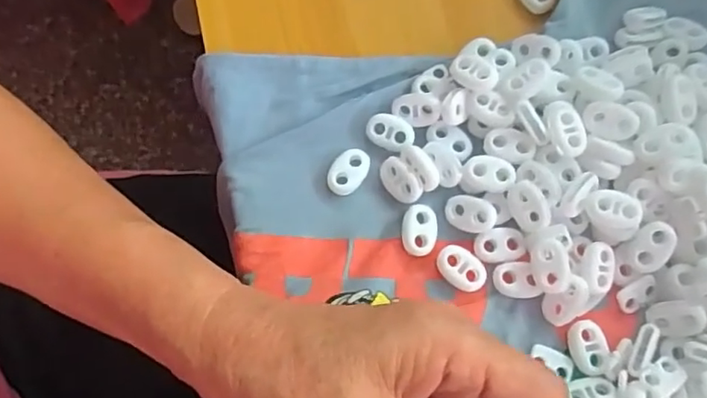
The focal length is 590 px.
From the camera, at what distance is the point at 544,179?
0.26 m

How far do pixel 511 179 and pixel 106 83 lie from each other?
0.76m

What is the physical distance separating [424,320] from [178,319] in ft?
0.28

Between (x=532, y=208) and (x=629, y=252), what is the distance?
45 mm

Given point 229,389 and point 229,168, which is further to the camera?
point 229,168

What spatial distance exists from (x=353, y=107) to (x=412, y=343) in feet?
0.41

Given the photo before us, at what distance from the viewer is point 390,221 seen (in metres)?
0.27

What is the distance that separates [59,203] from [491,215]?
0.18 meters

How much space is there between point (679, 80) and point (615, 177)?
5.0 centimetres

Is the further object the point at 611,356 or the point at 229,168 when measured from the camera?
the point at 229,168

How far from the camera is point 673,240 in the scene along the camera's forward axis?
246mm

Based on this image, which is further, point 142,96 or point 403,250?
point 142,96

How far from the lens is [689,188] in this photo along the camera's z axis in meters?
0.24

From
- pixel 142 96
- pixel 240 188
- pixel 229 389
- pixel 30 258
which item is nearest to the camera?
pixel 229 389

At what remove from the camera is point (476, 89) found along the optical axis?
26.8cm

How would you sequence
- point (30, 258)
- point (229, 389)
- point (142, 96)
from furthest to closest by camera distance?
point (142, 96)
point (30, 258)
point (229, 389)

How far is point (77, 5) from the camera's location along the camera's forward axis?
0.91 m

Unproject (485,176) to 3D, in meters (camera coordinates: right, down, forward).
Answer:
(0.058, -0.010, 0.260)

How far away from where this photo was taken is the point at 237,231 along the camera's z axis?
0.27 meters

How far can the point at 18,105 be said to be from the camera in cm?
26.5

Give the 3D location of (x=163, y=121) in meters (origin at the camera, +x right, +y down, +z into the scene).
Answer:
(-0.270, -0.110, 0.843)

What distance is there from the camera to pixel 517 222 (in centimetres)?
26.1

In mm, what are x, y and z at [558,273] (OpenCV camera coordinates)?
(86, 31, 248)
